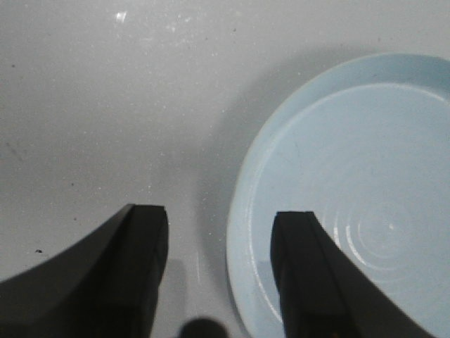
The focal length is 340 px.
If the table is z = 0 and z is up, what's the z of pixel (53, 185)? approximately 0.0 cm
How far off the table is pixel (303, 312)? approximately 11.1 cm
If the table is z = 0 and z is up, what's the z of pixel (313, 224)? approximately 7.6 cm
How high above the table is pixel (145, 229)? approximately 7.7 cm
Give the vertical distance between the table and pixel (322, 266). approximately 9.7 cm
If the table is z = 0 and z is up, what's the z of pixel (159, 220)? approximately 7.3 cm
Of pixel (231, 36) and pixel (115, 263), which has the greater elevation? pixel (115, 263)
